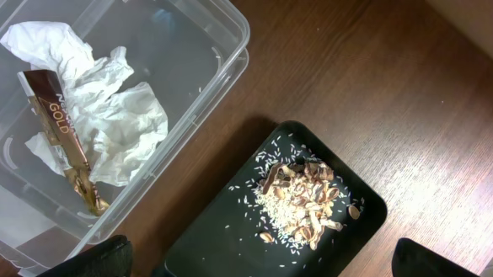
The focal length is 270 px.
Measured from the camera, the tan-gold wrapper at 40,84 is 27.7 centimeters away.
In the wrist camera view, aligning the jaws with the tan-gold wrapper takes a move of 22.6 centimeters left and 1.8 centimeters up.
The forward distance from the fingertips along the approach axis to the white napkin at 120,120 is 23.7 centimeters.
